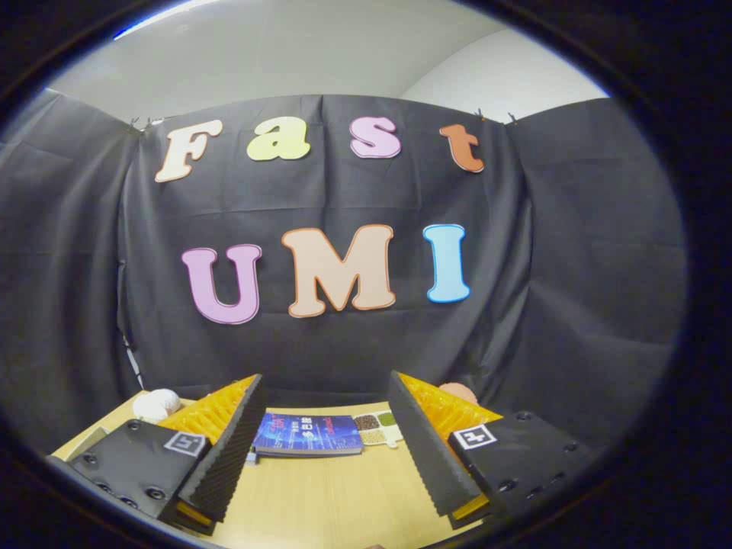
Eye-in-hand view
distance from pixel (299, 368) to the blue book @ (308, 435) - 34.3 cm
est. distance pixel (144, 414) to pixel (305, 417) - 47.2 cm
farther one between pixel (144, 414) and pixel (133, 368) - pixel (133, 368)
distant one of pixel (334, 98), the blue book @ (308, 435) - pixel (334, 98)
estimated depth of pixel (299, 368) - 79.4 cm
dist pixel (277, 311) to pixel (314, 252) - 25.7 cm
